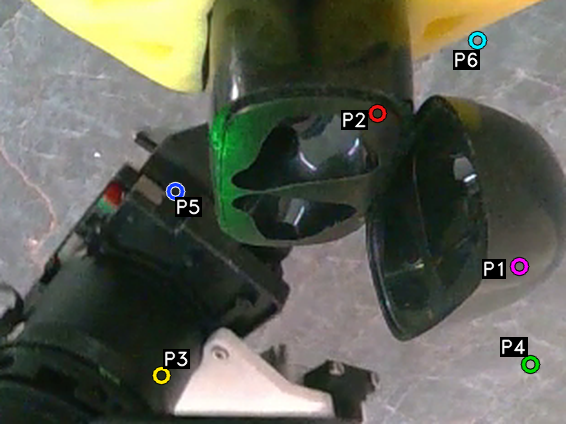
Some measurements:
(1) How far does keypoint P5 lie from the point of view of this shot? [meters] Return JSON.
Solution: {"estimate_m": 0.237}
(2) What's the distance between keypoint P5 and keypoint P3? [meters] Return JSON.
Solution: {"estimate_m": 0.060}
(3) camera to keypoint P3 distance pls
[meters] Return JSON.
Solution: {"estimate_m": 0.214}
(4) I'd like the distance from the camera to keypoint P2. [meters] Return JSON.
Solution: {"estimate_m": 0.069}
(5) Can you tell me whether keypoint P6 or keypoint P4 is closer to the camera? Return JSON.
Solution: {"estimate": "keypoint P6"}
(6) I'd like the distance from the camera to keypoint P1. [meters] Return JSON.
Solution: {"estimate_m": 0.069}
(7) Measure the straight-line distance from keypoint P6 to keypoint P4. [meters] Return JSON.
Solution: {"estimate_m": 0.250}
